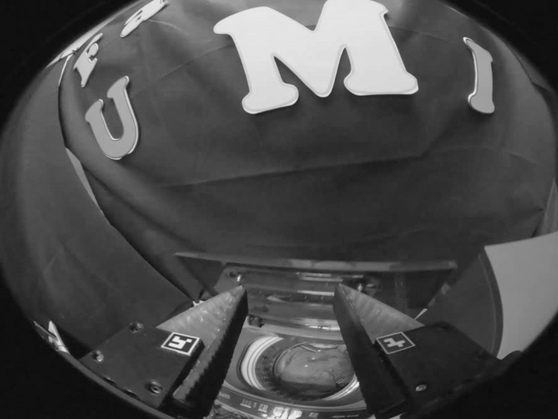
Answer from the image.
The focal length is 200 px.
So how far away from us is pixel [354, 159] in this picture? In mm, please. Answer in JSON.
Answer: {"value_mm": 418}
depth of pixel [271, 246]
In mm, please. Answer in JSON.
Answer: {"value_mm": 698}
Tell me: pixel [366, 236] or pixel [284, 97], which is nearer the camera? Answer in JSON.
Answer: {"value": "pixel [284, 97]"}
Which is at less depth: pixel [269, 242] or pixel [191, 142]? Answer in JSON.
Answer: {"value": "pixel [191, 142]"}
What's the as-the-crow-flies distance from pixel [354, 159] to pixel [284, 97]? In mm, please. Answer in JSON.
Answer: {"value_mm": 216}
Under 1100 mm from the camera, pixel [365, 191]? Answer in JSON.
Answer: {"value": true}
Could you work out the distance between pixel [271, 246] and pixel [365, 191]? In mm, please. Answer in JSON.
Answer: {"value_mm": 384}
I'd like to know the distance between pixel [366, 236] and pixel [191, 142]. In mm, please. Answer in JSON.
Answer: {"value_mm": 587}
